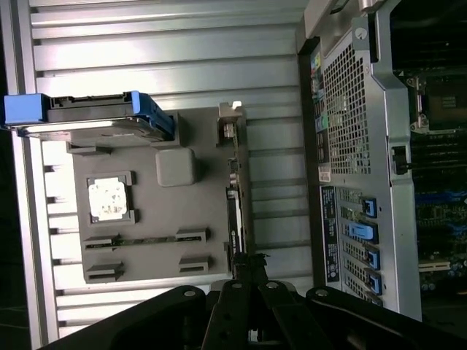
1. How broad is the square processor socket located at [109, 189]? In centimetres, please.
I'd put it at 4.9 centimetres.
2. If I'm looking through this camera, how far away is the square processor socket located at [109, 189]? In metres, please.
Approximately 0.341 metres.
